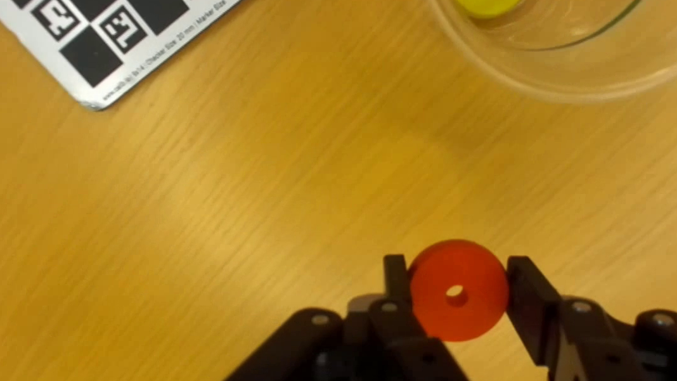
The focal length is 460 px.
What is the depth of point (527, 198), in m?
0.246
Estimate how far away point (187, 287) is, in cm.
26.2
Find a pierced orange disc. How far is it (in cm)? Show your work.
Position in the image: (455, 271)
Endpoints: (452, 240), (466, 339)
Size in the image = sqrt((466 - 452)^2 + (339 - 240)^2) = 100 px
Real size ≈ 3.6 cm
Distance = focal length * real size / size in the image = 460 * 3.6 / 100 = 16.6 cm
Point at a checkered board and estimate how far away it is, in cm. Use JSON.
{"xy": [100, 36], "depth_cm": 20.6}
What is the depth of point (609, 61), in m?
0.221
